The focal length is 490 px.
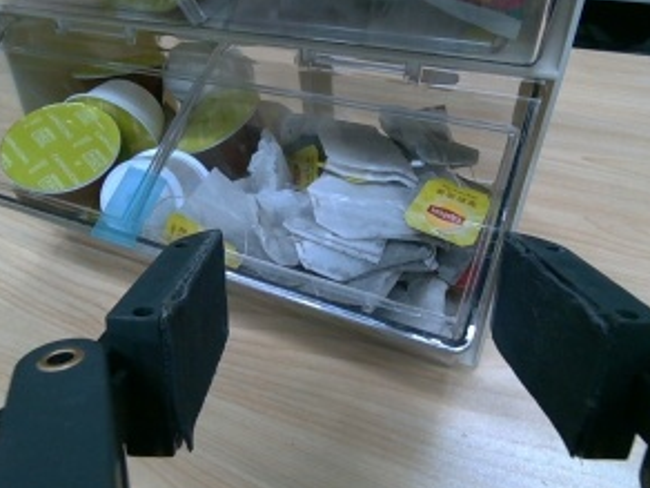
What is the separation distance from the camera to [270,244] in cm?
18.9

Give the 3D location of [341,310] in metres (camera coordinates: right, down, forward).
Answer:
(0.006, 0.024, 0.177)

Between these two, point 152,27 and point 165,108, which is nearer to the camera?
point 152,27

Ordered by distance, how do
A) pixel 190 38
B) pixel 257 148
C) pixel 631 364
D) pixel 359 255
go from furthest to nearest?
pixel 257 148 → pixel 190 38 → pixel 359 255 → pixel 631 364

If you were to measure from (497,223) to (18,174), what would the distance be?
20.2 centimetres

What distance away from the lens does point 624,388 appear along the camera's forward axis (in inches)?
2.83

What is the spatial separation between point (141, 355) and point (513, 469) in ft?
0.575

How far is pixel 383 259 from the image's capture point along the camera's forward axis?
7.35 inches

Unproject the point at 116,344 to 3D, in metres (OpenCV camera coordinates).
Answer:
(-0.031, 0.015, 0.071)

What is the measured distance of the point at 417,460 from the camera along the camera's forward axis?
197 millimetres

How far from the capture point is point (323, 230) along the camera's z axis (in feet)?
0.613

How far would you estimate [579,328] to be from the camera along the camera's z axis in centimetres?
7.6

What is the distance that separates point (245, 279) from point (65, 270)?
0.162 metres

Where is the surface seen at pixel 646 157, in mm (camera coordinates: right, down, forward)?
(216, -58, 325)

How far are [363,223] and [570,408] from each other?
0.381 ft

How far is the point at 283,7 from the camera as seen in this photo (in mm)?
191

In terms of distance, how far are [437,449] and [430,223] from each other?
0.094 m

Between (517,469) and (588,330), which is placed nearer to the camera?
(588,330)

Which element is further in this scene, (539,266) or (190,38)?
(190,38)

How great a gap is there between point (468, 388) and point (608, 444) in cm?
14.9

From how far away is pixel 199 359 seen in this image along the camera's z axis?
0.085m

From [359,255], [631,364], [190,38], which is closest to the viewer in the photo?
[631,364]

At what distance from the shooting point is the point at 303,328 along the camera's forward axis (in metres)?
0.247
